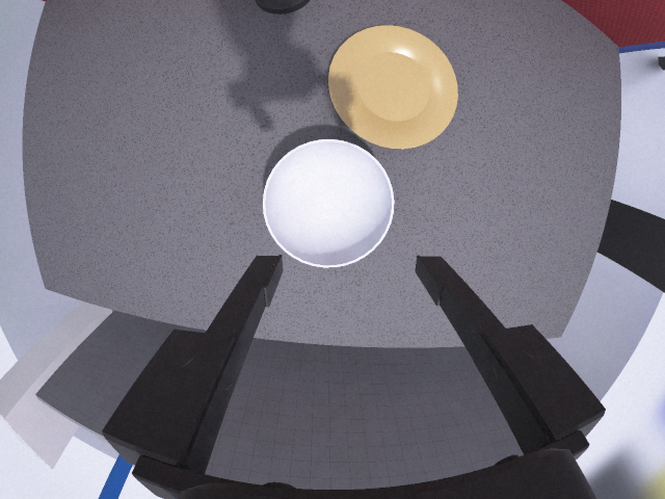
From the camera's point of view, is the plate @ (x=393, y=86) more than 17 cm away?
yes

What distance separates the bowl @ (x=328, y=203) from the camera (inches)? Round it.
around 15 in

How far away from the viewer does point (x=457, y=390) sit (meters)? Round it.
around 0.67 m

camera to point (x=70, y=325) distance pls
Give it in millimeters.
around 1108 mm

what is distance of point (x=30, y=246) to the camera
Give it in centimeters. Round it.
around 124 cm

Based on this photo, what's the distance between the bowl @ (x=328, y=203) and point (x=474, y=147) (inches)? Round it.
around 10 in

